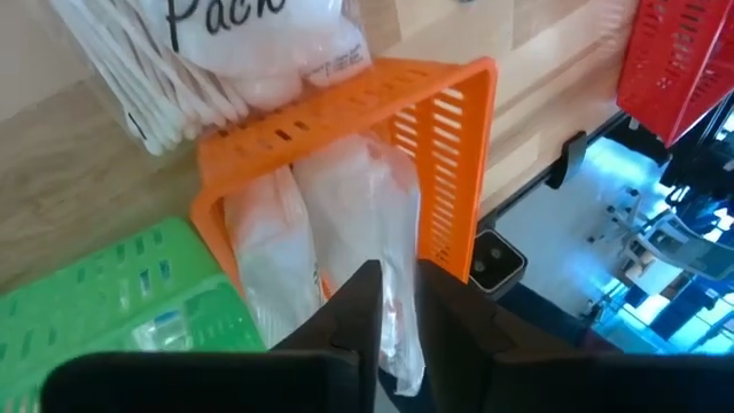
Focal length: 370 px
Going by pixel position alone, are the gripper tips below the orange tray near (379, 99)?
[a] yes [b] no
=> a
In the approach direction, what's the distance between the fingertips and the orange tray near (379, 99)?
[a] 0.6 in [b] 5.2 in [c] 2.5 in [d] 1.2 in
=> d
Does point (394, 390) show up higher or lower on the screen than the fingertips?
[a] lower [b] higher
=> a
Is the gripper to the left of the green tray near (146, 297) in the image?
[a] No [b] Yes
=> a
